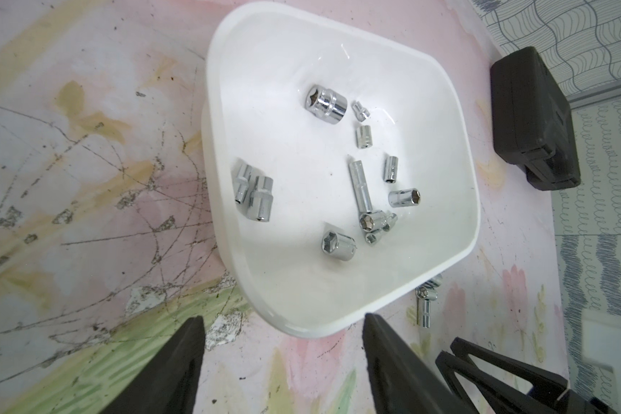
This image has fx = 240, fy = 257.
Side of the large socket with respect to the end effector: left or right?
Right.
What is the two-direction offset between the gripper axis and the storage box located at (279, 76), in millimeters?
Left 3 millimeters, up 80 millimeters.
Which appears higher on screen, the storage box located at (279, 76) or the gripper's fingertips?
The storage box located at (279, 76).
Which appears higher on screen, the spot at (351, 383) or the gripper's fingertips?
The gripper's fingertips.
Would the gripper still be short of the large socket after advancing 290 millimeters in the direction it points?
No.
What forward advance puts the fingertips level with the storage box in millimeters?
143 millimeters.
